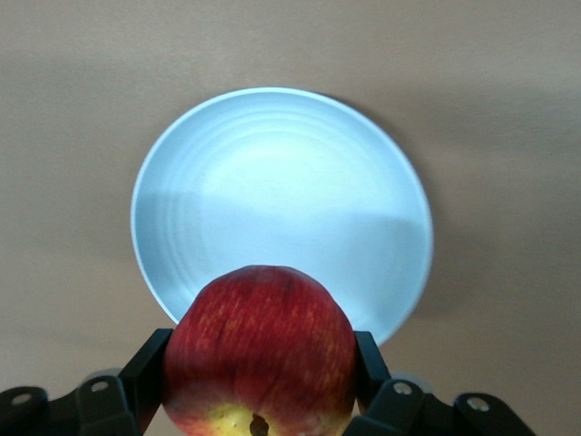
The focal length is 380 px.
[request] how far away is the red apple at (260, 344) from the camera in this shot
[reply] 4.5 inches
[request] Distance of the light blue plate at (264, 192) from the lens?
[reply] 10.2 inches
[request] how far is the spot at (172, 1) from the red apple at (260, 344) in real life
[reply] 8.7 inches
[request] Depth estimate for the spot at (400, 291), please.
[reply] 9.8 inches
